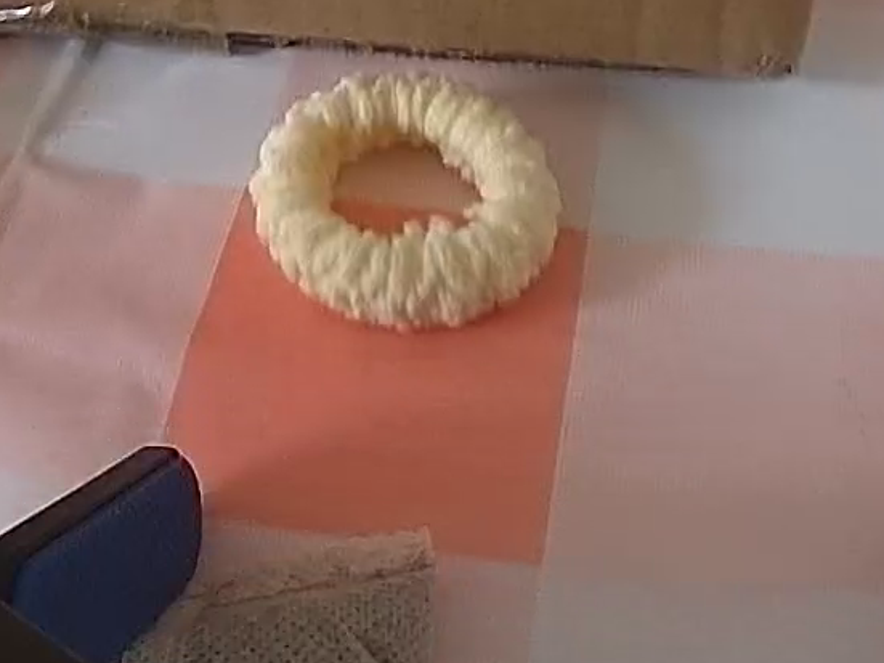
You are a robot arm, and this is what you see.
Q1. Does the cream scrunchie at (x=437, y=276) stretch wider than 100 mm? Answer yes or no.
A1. no

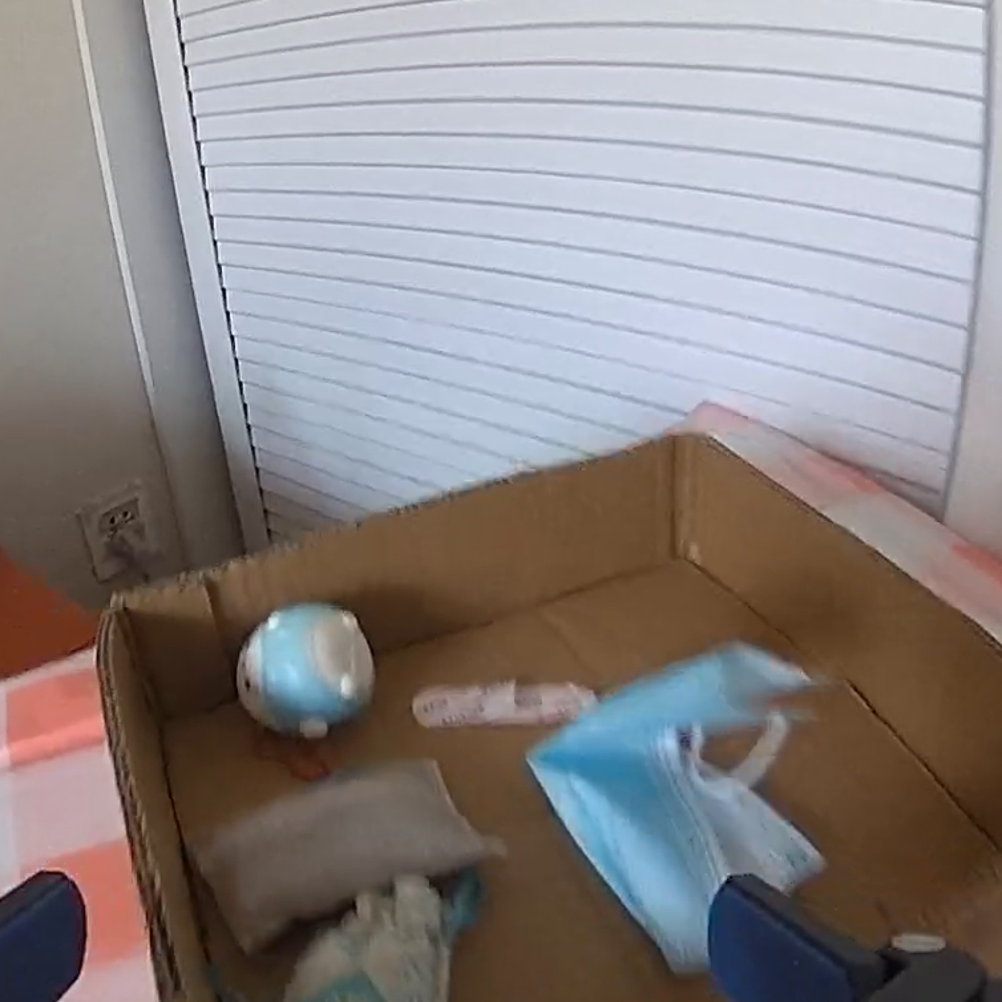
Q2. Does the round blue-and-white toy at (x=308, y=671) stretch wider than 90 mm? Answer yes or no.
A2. no

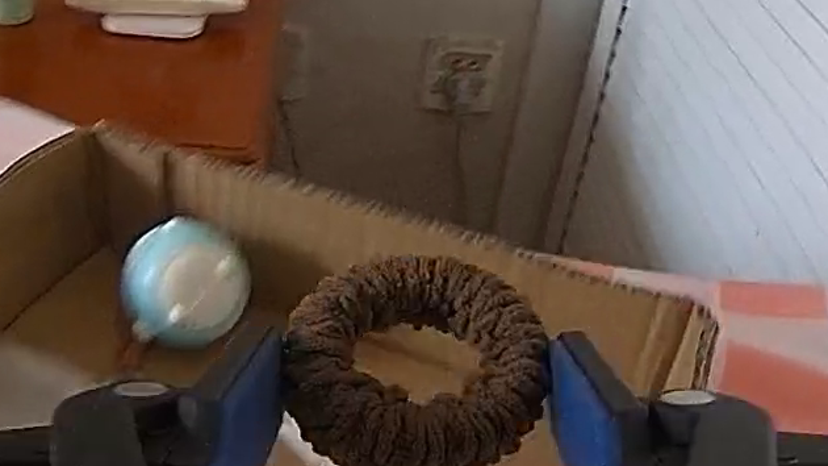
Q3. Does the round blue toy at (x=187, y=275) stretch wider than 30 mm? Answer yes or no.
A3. yes

